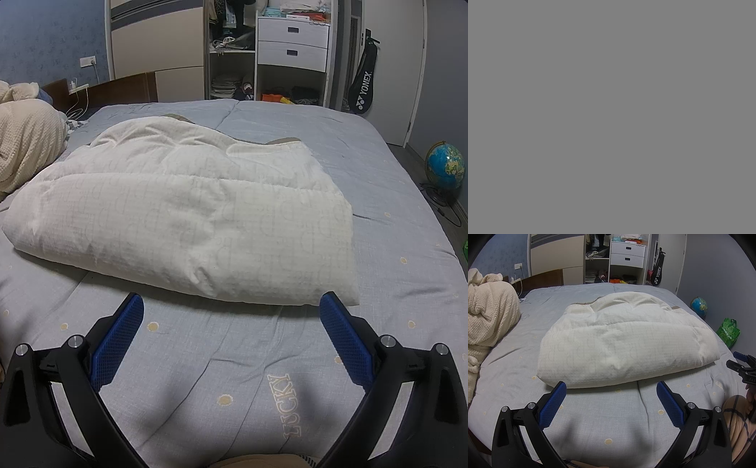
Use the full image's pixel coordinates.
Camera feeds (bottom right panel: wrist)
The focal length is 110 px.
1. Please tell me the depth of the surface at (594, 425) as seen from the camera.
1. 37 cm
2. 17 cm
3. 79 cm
2. 17 cm
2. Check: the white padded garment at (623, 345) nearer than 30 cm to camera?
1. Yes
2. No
1. Yes
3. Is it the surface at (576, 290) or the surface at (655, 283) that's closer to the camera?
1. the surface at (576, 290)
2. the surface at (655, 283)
1. the surface at (576, 290)
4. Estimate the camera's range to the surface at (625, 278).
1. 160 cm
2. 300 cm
1. 160 cm
